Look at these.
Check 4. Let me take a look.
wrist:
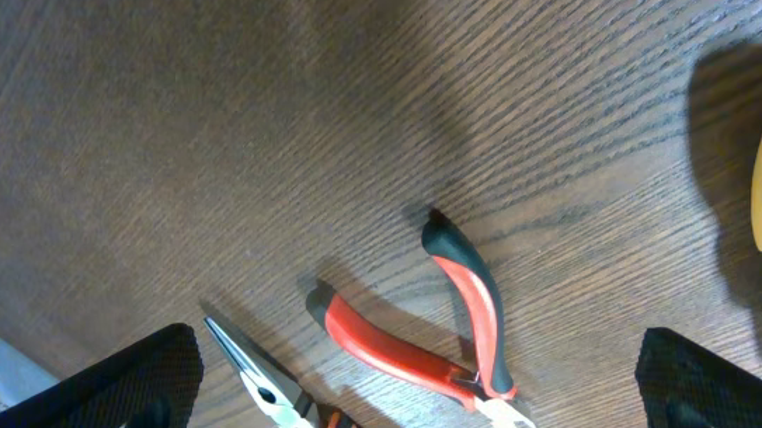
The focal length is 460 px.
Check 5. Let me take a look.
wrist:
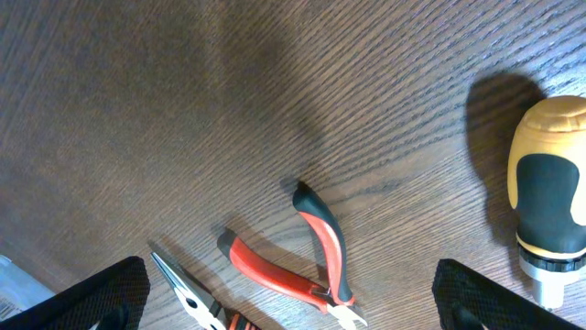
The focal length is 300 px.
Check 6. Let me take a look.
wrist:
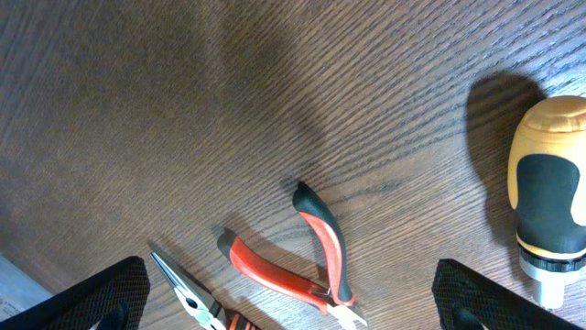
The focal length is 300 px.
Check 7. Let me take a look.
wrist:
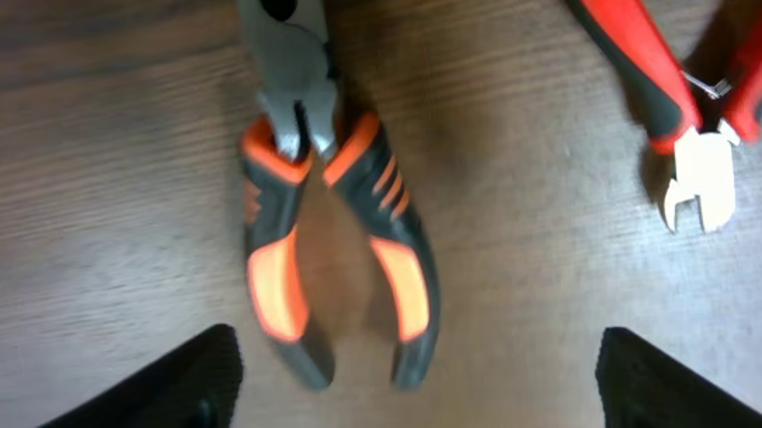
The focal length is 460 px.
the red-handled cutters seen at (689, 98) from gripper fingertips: 3.2 inches
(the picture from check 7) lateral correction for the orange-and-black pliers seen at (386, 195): left: 0.3 inches
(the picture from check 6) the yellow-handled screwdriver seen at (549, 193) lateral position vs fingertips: right: 3.8 inches
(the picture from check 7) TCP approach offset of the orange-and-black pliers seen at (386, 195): 1.1 inches
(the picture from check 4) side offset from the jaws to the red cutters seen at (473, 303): right: 0.8 inches
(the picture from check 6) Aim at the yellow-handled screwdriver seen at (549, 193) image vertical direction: up
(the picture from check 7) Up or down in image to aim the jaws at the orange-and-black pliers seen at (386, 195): up
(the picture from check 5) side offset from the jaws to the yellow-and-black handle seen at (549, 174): right: 3.7 inches
